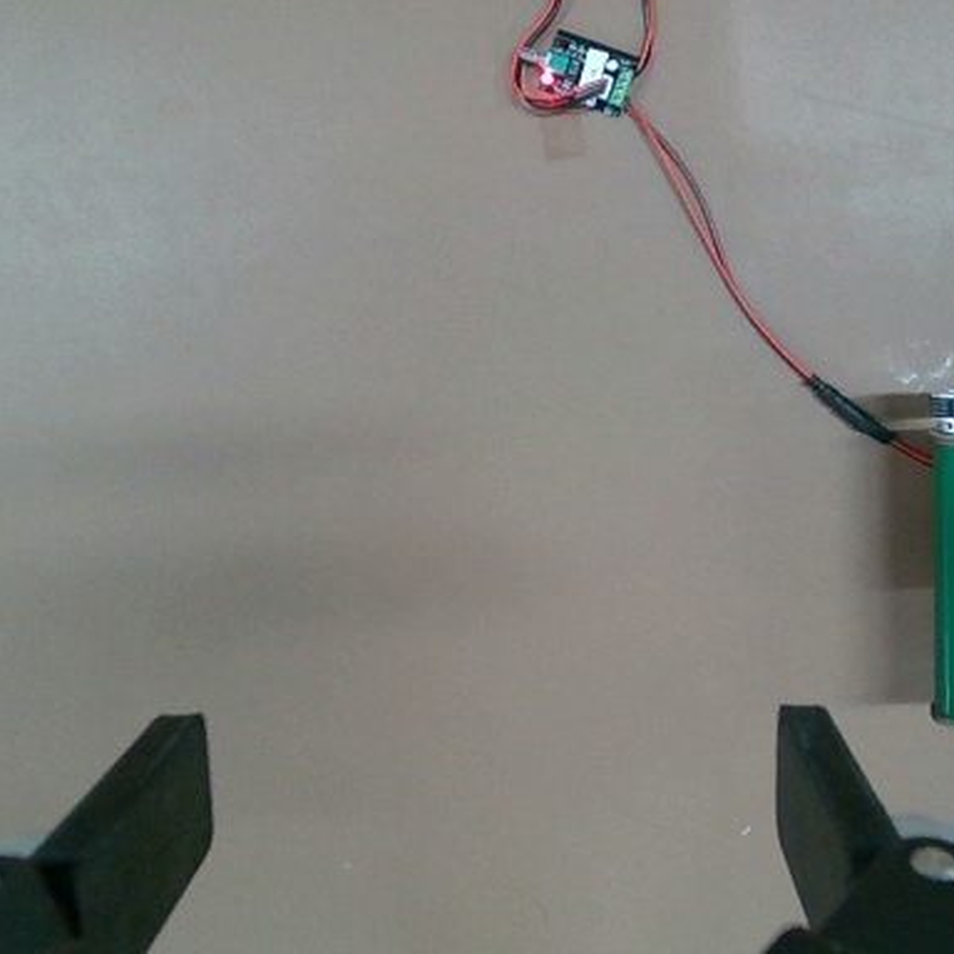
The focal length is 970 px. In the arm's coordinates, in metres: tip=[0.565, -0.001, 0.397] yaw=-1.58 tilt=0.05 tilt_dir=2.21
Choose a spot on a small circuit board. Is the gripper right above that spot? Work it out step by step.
Small circuit board: at (577, 60)
Spot straight below the gripper: (569, 394)
Gap right in the picture: about 0.007 m
Gap up in the picture: about 0.189 m
Picture right, in the arm's axes = (cos(yaw), sin(yaw)) = (cos(-1.58), sin(-1.58)) = (-0.009, -1.000)
Picture up, in the arm's axes = (-sin(yaw), cos(yaw)) = (1.000, -0.009)
Move = gap right * picture right + gap up * picture up = 0.007 * (-0.009, -1.000) + 0.189 * (1.000, -0.009) = (0.189, -0.009) m
Target = tip + move = (0.565, -0.001) + (0.189, -0.009) = (0.754, -0.010) m
Distance to move = sqrt(0.189^2 + (-0.009)^2) = 0.189 m
Lined up (within 0.02 m)? 0.189 >= 0.02, so no
